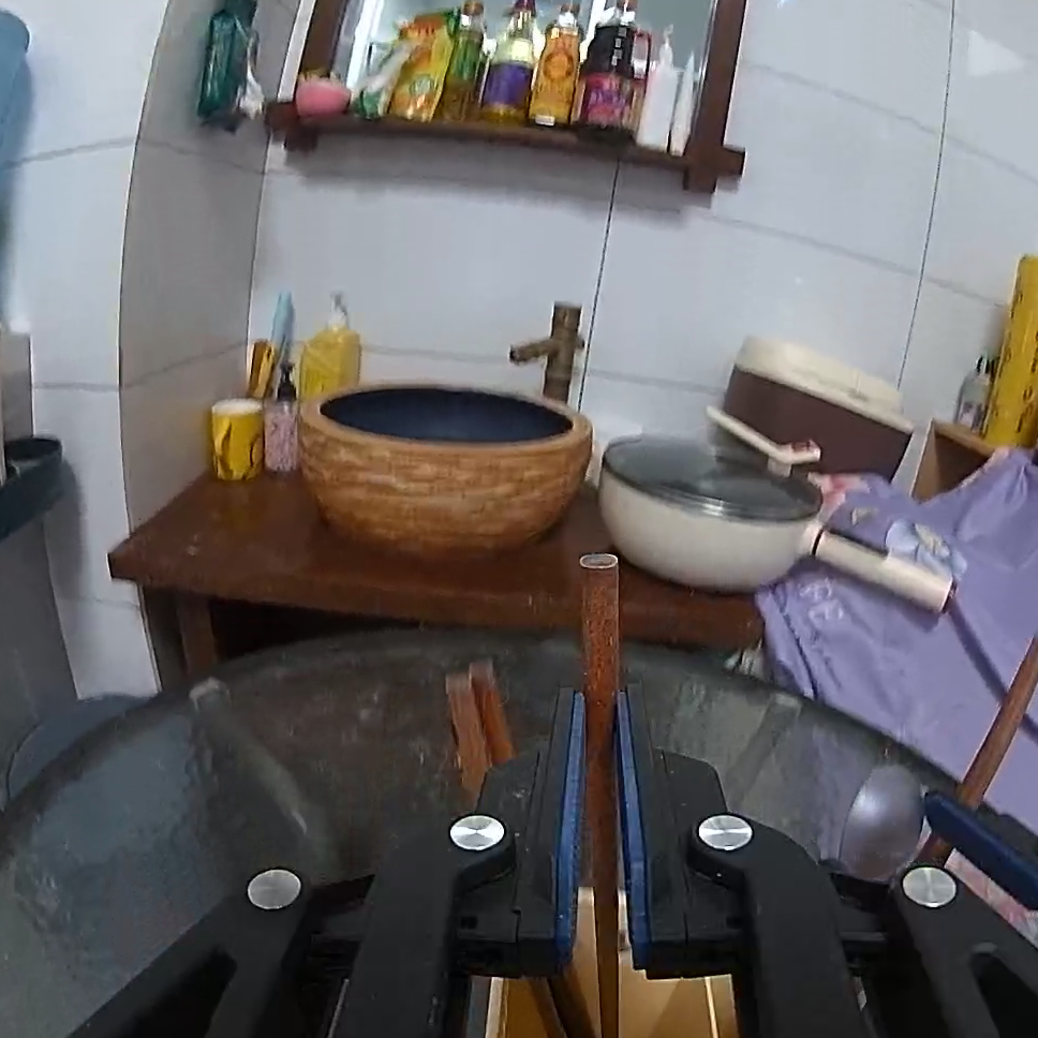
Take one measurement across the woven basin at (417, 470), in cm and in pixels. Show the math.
Real span ≈ 33.8 cm
Edges: (302, 470), (583, 470)
Span in the image = 583 − 302 = 281 px
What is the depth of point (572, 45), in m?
0.788
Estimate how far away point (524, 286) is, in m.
1.012
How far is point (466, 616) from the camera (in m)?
0.686
